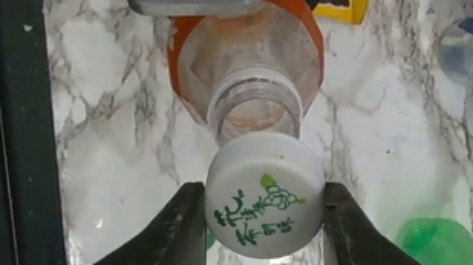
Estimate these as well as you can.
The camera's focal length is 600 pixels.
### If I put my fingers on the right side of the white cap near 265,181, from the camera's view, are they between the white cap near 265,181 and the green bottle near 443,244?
yes

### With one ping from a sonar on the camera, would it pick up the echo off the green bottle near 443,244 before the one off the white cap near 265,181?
no

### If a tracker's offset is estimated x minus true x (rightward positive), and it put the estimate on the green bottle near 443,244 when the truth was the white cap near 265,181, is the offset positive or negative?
positive

